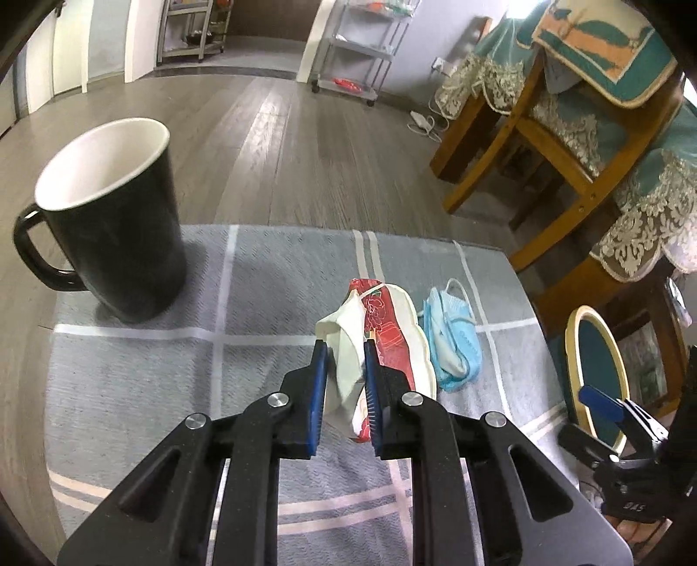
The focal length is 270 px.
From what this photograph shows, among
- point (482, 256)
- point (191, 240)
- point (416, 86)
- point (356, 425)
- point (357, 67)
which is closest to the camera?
point (356, 425)

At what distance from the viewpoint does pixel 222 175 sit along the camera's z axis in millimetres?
585

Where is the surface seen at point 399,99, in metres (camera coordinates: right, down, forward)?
(0.319, -1.109, 1.303)

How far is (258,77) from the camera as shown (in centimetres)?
109.2

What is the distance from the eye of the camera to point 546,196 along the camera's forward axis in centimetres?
79.4

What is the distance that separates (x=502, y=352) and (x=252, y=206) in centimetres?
54.5

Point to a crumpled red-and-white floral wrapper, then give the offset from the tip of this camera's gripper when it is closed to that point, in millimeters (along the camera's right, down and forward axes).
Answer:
(384, 335), offset (21, -8, 11)

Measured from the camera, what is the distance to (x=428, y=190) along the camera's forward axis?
32.88 inches

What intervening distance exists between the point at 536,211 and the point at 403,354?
59.84 inches

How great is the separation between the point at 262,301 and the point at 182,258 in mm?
68

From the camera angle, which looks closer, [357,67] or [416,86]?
[357,67]

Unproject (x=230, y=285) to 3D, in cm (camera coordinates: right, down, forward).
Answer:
(-8.6, 0.1, 18.8)

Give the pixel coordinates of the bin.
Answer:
(597, 374)

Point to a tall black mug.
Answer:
(113, 217)

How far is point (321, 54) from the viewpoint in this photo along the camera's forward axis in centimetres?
103.8

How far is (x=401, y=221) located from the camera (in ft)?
2.251

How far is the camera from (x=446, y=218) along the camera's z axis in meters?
0.773

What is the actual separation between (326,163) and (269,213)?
28.9 cm

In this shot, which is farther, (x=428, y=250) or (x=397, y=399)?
(x=428, y=250)

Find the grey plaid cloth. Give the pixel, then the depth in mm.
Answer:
(174, 370), 142 mm

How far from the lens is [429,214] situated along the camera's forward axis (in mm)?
752

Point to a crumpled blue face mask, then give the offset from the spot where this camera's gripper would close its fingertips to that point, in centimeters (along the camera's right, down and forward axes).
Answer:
[453, 343], offset (8.4, 1.1, 6.3)
